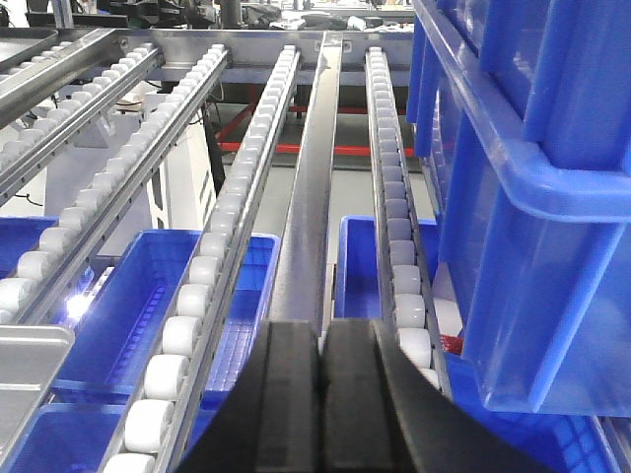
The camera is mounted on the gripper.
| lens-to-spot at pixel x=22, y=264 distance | 43.3 cm |
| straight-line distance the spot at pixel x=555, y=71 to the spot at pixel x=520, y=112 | 3.8 cm |
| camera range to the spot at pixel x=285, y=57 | 93.0 cm |
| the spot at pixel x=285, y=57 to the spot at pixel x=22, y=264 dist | 63.8 cm |
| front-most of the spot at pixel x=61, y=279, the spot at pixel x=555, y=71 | the spot at pixel x=555, y=71 |
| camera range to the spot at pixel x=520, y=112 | 24.2 cm |
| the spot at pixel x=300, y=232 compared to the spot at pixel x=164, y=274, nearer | the spot at pixel x=300, y=232 |
